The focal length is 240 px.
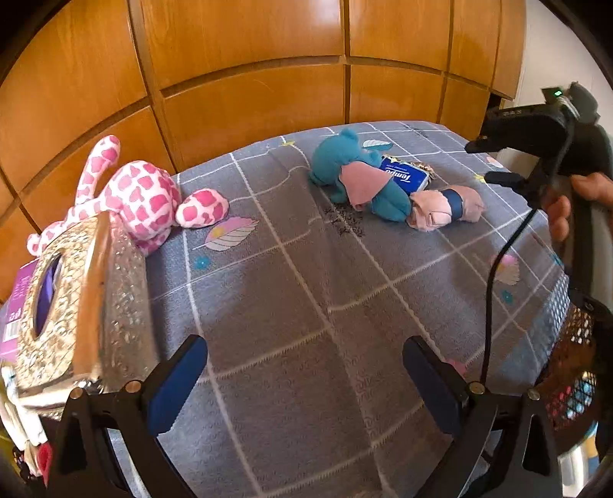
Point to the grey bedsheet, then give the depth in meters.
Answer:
(307, 287), 0.219 meters

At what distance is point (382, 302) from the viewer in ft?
0.669

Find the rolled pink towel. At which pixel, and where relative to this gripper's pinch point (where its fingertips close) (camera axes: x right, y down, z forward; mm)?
[444, 207], offset (165, -105, 103)

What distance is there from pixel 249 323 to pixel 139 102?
16.22 inches

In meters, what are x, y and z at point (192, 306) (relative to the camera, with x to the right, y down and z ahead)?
(-0.108, 0.038, 0.208)

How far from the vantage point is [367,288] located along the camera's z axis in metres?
0.214

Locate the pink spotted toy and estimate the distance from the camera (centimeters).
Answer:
[142,195], 18.1 centimeters

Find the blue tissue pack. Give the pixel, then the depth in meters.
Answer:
[406, 176], 0.277 meters

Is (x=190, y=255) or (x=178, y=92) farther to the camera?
(x=178, y=92)

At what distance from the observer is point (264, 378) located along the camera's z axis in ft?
0.552

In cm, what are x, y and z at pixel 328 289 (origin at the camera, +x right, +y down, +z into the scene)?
(2.2, 2.1, 21.6)

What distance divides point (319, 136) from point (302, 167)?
13.8 cm

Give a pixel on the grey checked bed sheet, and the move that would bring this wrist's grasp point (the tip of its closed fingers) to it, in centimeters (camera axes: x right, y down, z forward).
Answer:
(291,306), offset (-1.1, 0.0, 7.7)

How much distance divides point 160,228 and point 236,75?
0.319 meters

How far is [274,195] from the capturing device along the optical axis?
0.999 ft

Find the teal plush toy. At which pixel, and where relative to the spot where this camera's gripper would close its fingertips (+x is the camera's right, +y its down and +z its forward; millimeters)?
(337, 164), offset (43, -164, 146)

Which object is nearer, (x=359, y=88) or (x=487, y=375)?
(x=487, y=375)

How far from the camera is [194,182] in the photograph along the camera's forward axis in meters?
0.338

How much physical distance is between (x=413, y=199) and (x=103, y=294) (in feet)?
1.010

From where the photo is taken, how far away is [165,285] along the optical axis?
0.223 meters

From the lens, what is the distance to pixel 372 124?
0.458 meters

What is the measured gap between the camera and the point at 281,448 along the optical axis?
13.4cm

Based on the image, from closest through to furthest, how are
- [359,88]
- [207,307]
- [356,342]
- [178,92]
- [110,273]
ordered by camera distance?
[110,273] < [356,342] < [207,307] < [178,92] < [359,88]
